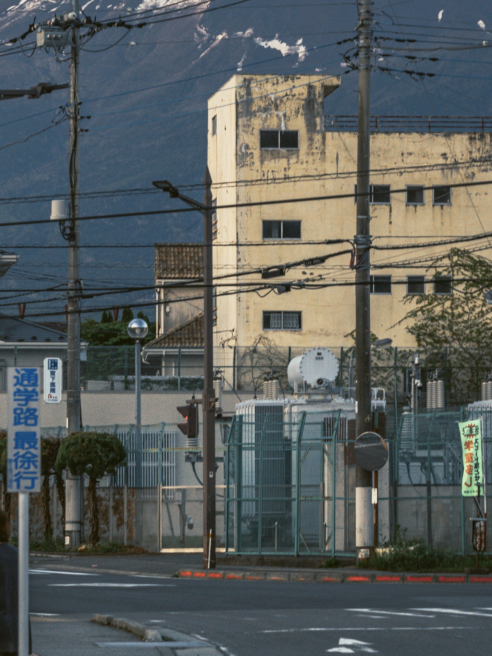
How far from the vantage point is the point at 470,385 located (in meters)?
68.0

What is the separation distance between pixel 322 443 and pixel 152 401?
2775 centimetres

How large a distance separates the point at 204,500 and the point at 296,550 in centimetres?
285

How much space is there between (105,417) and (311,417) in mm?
24377

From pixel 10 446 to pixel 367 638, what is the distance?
1017 cm

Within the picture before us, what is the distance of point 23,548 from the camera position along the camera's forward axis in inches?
435

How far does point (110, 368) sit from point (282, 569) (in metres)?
33.8

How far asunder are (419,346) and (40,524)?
27.4m

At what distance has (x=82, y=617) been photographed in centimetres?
2545

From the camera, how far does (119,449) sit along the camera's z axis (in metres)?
44.7

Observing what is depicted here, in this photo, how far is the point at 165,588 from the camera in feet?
106

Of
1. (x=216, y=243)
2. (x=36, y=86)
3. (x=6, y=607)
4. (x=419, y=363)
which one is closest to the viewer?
(x=6, y=607)

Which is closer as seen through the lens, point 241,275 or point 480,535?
point 480,535

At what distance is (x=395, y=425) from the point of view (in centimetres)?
4093

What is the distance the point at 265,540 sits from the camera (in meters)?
42.8

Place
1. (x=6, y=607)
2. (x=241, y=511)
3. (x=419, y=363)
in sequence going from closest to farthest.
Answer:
1. (x=6, y=607)
2. (x=241, y=511)
3. (x=419, y=363)

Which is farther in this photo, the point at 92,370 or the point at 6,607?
the point at 92,370

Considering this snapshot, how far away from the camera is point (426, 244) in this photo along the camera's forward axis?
62.8 meters

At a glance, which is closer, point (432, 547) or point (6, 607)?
point (6, 607)

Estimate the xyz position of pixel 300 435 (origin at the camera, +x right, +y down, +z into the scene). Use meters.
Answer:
(1.26, 2.49, 40.19)

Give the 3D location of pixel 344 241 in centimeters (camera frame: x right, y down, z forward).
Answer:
(246, -218, 4314)

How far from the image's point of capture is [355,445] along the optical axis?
35.7 metres

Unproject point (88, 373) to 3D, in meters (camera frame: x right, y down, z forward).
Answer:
(-6.12, 1.76, 66.93)
